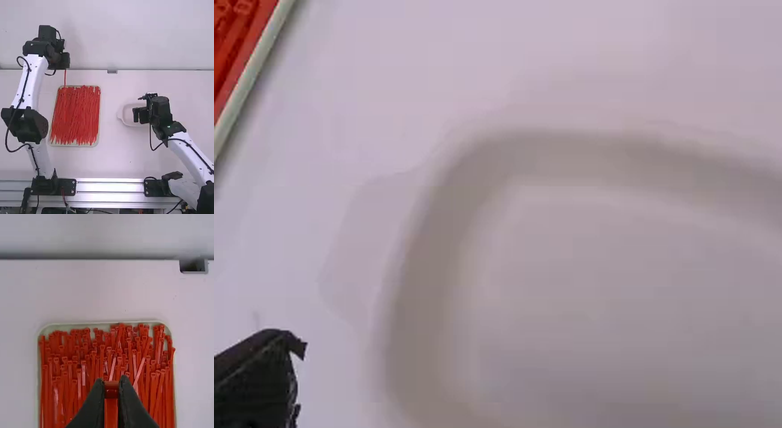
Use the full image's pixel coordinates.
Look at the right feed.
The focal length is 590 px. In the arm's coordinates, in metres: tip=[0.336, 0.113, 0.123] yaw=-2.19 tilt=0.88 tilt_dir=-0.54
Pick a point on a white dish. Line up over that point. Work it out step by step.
White dish: at (444, 173)
Where the gripper would land: (616, 389)
Error right in the image ≈ -0.070 m
Error up in the image ≈ 0.086 m
Image right, in the arm's axes = (cos(yaw), sin(yaw)) = (cos(-2.19), sin(-2.19)) = (-0.580, -0.814)
Image up, in the arm's axes = (-sin(yaw), cos(yaw)) = (0.814, -0.580)
Move = error right · image right + error up · image up = -0.070 · (-0.580, -0.814) + 0.086 · (0.814, -0.580) = (0.111, 0.007) m
Target = tip + move = (0.336, 0.113) + (0.111, 0.007) = (0.447, 0.120) m
Distance to move = √(0.111² + 0.007²) = 0.111 m
Lined up before moving (within 0.02 m)? 0.111 ≥ 0.02, so no
